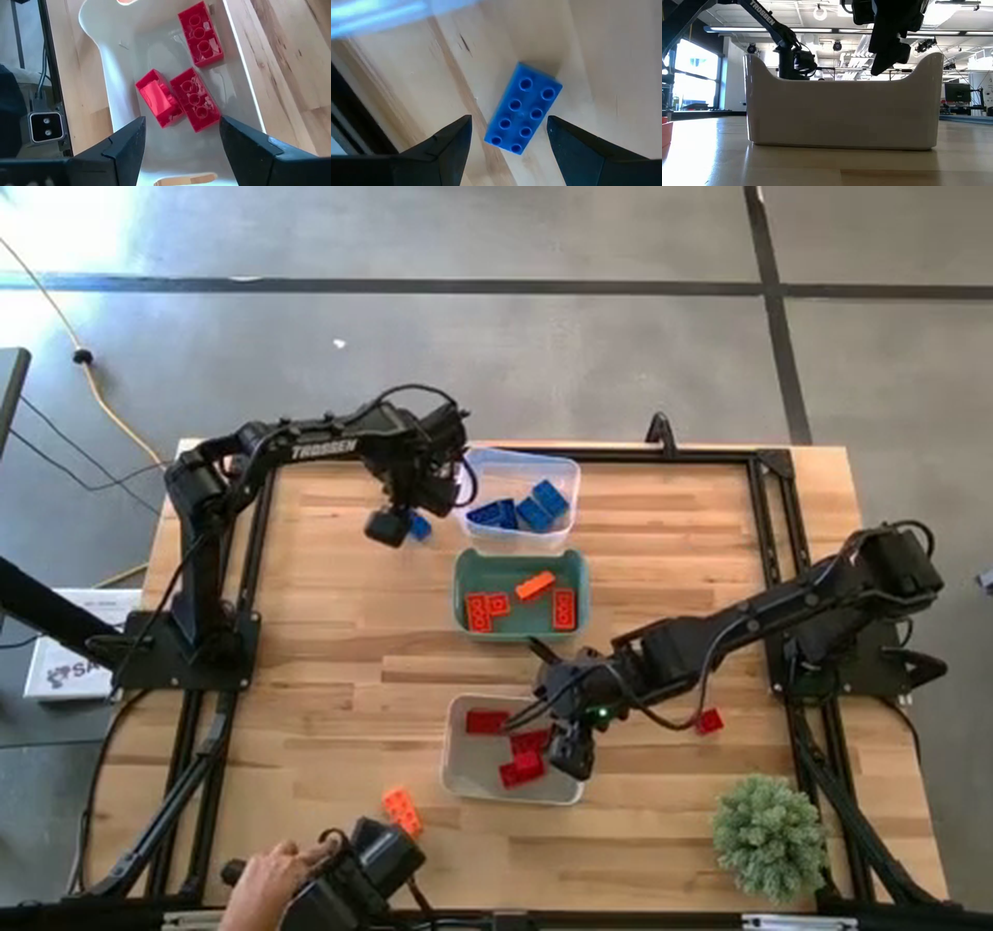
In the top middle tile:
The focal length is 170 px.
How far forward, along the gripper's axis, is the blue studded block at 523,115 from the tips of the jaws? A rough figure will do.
Around 0.01 m
